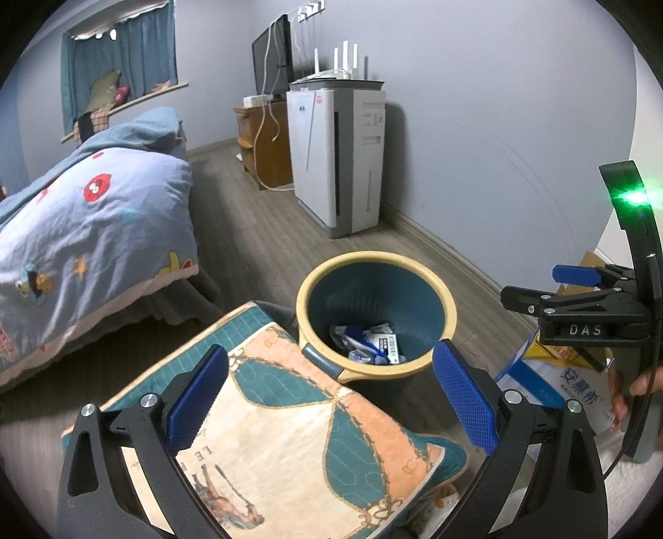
### From where this photo was taken, how far away is pixel <274, 415>? Report lengths in cm. Tell me briefly.
About 29.5 cm.

### From where this photo was taken, how far away is pixel <128, 393>? Report lengths in cm. Tell me briefly.
About 28.4 cm.

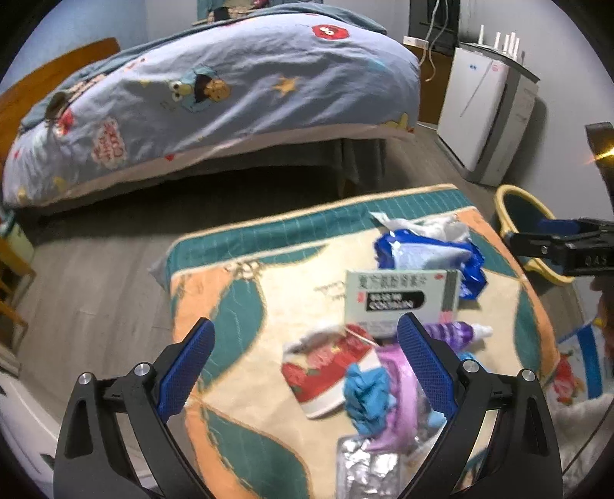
### From where this photo was taken, how far away is pixel <394, 245>? Report lengths in cm. Tell me briefly.
About 25.3 cm.

### From where this photo was taken, how far away is pixel <497, 263>? Report lengths in cm. Tell me briefly.
About 28.8 cm.

